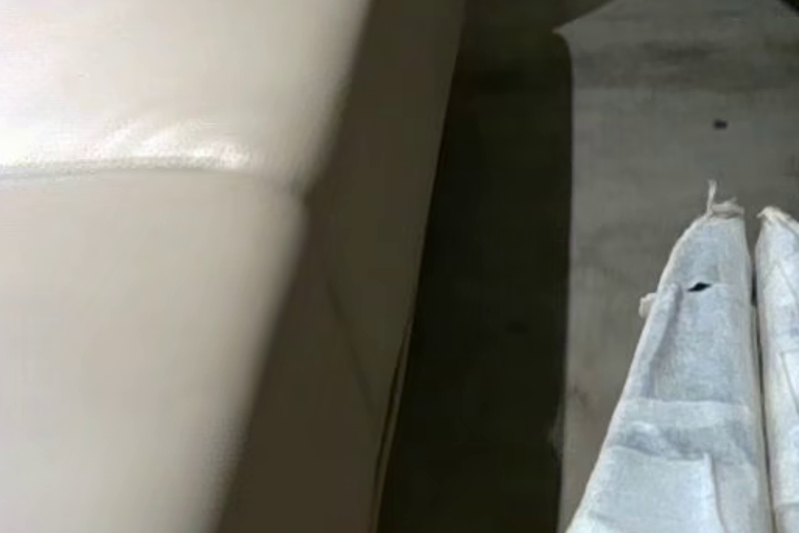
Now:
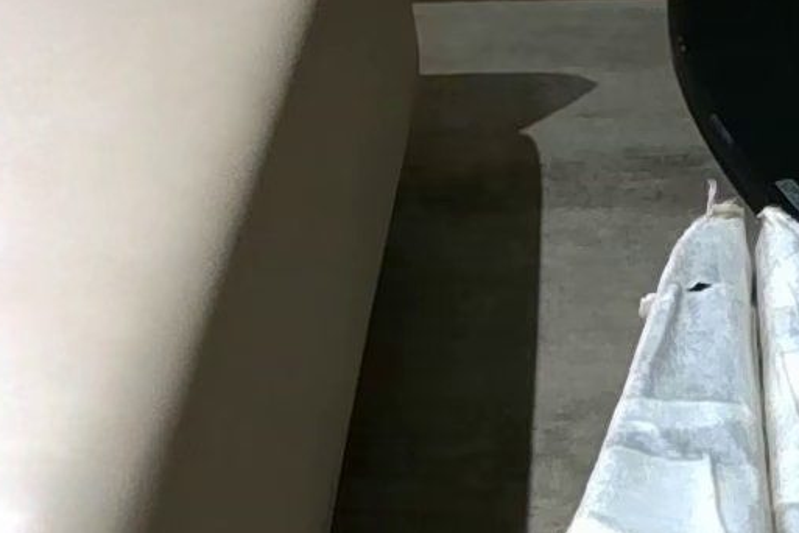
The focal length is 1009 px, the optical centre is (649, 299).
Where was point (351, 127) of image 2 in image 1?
out of view
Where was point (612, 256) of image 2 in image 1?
[634, 123]
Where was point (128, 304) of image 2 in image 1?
[310, 19]
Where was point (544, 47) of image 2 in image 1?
out of view
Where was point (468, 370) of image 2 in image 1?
[514, 204]
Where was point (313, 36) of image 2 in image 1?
out of view
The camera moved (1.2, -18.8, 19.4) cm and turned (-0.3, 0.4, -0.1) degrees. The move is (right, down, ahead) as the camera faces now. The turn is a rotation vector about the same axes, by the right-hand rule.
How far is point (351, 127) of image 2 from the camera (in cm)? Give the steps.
In image 1: out of view, so can't triangulate
Depth by eye ≈ 74.6 cm
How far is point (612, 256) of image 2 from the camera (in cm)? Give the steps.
In image 1: (634, 123)
Lens distortion: small
Without the rotation = (634, 123) rotated by (0.3, -0.4, 0.1) degrees = (627, 117)
Shift in y = 117 − 256 = -139 px
Pixels from centre = 117 − 299 = -182 px
Depth = (focal length × move down − pixels from centre × move ahead) ÷ shift = (1009 × (-18.8) − (-182) × 19.4) ÷ (-139) = (-18969.2 − (-3530.8)) ÷ (-139) = -15438.4 ÷ (-139) = 111.1 cm
